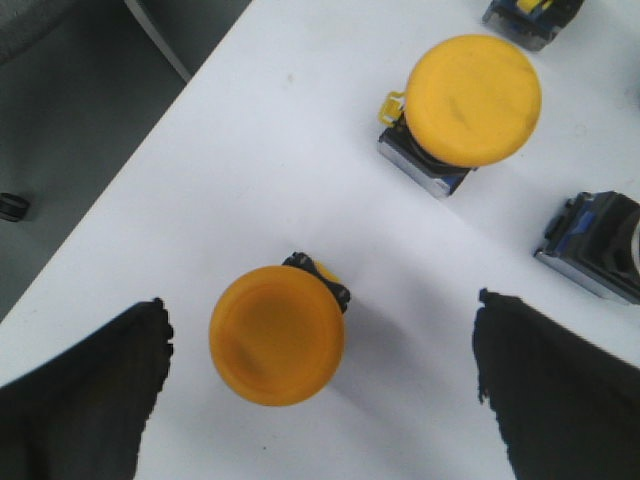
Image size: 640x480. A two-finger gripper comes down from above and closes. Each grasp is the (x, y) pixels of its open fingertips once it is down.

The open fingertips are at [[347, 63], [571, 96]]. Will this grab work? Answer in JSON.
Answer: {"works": true}

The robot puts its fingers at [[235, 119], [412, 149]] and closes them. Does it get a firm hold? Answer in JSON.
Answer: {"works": false, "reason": "finger_hits_object"}

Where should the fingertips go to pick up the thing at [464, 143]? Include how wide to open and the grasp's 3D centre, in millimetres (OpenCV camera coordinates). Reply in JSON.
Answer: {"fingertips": [[380, 69], [522, 182]], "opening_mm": 61, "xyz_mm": [44, -32, 168]}

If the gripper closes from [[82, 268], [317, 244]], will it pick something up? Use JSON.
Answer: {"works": false, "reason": "slips"}

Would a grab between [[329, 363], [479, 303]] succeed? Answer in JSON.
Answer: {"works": false, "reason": "finger_hits_object"}

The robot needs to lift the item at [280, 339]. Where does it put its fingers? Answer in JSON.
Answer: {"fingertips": [[219, 261], [359, 381]]}

